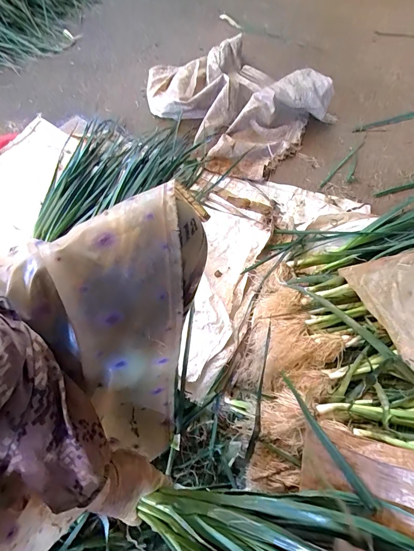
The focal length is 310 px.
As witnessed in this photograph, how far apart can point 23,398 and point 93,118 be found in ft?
3.318

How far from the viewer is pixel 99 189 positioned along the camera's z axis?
932mm

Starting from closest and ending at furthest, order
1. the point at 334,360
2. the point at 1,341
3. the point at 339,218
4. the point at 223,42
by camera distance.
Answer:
the point at 1,341 → the point at 334,360 → the point at 339,218 → the point at 223,42

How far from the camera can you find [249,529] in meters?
0.374

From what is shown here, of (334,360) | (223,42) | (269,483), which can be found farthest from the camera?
(223,42)

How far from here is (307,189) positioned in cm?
92.2

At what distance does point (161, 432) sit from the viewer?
498 mm

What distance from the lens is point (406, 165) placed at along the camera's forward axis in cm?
96.5

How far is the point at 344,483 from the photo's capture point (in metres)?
0.394

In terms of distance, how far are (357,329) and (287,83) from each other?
722 millimetres

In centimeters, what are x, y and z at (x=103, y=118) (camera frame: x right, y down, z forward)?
(-34.8, -53.0, 104.7)

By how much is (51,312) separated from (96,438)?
156 mm

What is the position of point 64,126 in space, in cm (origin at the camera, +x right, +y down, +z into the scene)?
(-48.5, -51.0, 105.9)

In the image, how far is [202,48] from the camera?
122.6 cm

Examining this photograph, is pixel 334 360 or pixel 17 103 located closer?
pixel 334 360

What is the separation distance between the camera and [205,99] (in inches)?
39.06

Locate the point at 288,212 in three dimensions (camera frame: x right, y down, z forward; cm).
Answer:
(22.9, -17.7, 86.7)

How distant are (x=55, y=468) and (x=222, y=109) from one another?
1002 millimetres

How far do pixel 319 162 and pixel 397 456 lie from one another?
80.8cm

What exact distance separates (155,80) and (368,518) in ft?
4.333

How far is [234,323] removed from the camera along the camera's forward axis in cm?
69.0

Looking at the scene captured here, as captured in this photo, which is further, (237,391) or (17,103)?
(17,103)

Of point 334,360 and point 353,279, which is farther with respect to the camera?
point 353,279
